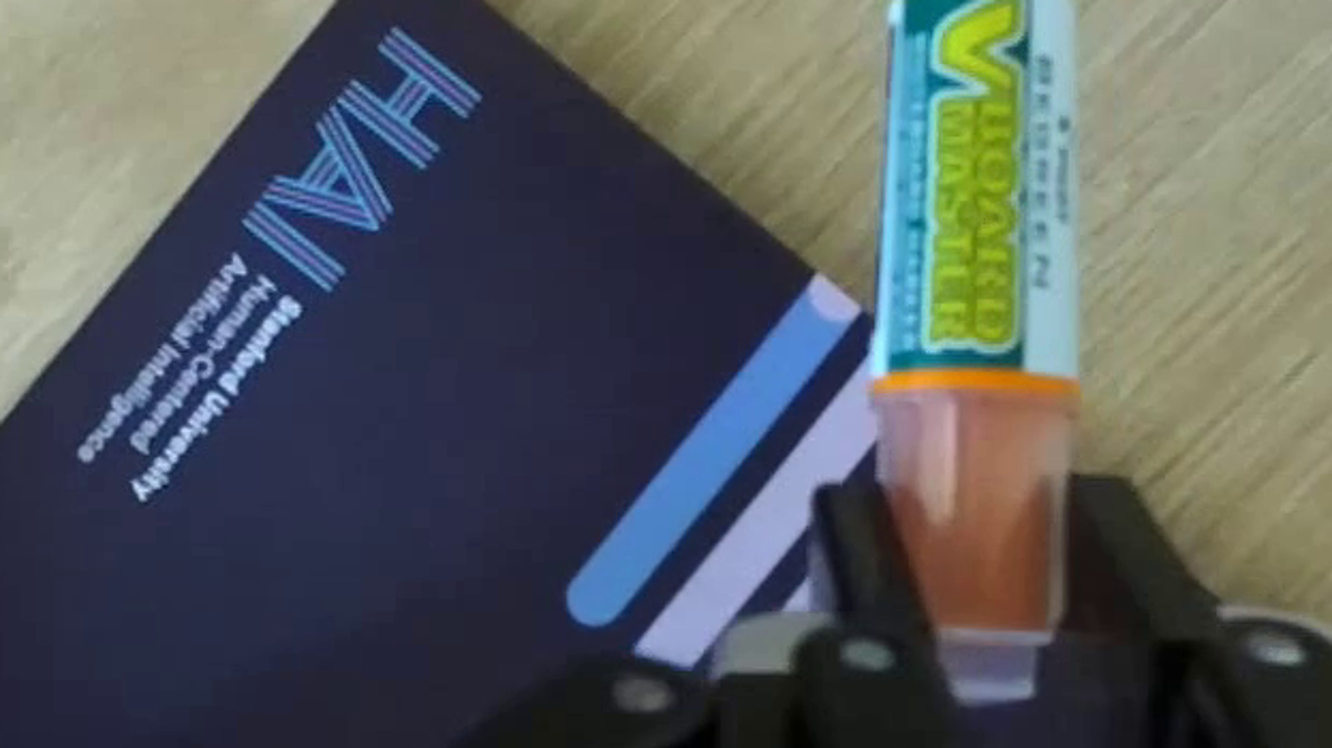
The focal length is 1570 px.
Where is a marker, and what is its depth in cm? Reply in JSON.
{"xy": [973, 285], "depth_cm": 16.4}
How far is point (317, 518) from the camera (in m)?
0.231
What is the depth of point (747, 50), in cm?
24.0
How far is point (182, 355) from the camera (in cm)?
22.9
